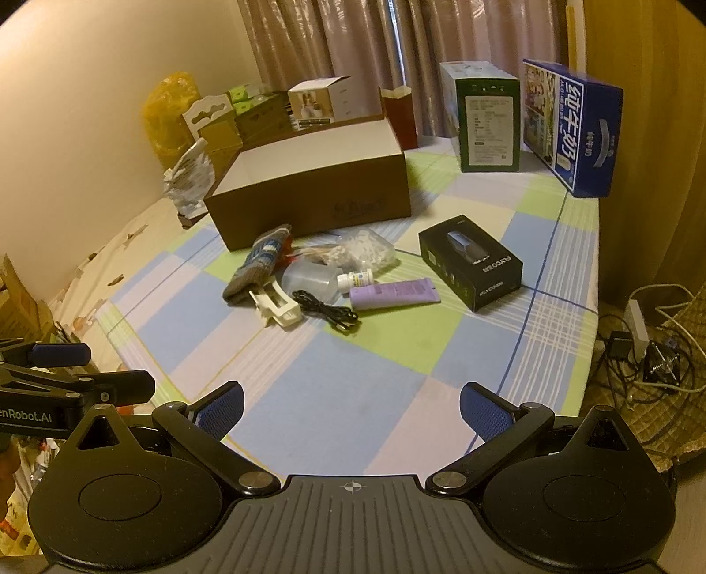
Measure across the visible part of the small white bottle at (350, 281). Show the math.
True size: about 4.8 cm
Edges: (337, 285), (373, 277)
Size in pixels = sqrt((373 - 337)^2 + (285 - 277)^2) = 37 px
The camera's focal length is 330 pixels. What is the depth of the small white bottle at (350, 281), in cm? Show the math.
Depth = focal length * true size / size in pixels = 330 * 4.8 / 37 = 42.8 cm
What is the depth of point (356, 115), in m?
0.830
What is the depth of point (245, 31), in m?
1.546
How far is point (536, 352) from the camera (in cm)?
33.0
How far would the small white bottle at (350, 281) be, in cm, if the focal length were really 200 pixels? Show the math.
Depth = focal length * true size / size in pixels = 200 * 4.8 / 37 = 25.9 cm
